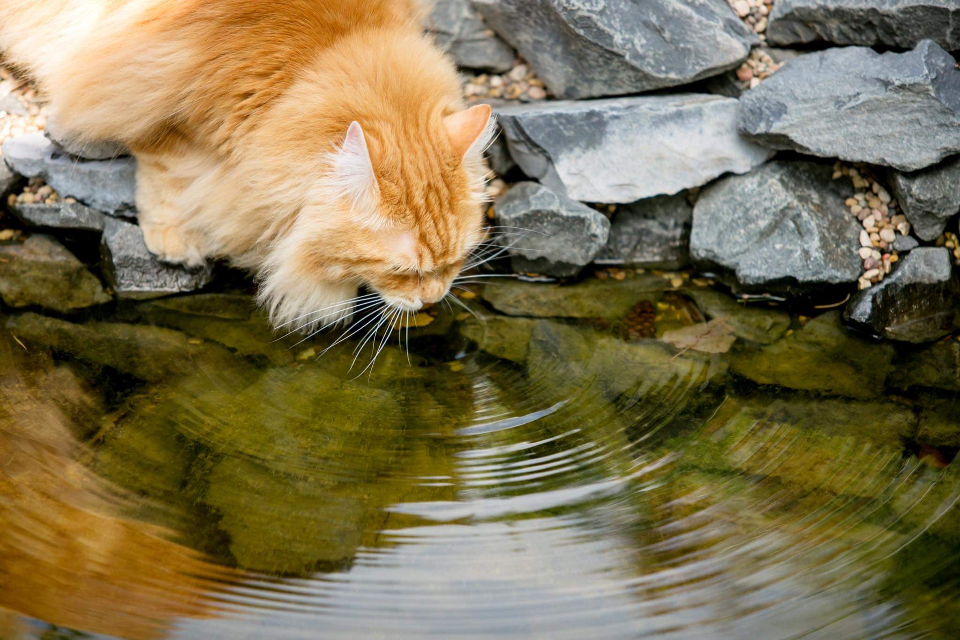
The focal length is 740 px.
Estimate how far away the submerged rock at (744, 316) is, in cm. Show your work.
Endpoints: (685, 292), (789, 325)
True size ~ 42.0 cm
Apparent size = sqrt((789 - 685)**2 + (325 - 292)**2) = 109 px
Depth = focal length * true size / apparent size = 740 * 42.0 / 109 = 285.1 cm
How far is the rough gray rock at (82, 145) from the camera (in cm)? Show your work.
Endpoints: (45, 124), (128, 155)
True size ~ 33.9 cm
Apparent size = sqrt((128 - 45)**2 + (155 - 124)**2) = 89 px
Depth = focal length * true size / apparent size = 740 * 33.9 / 89 = 281.9 cm
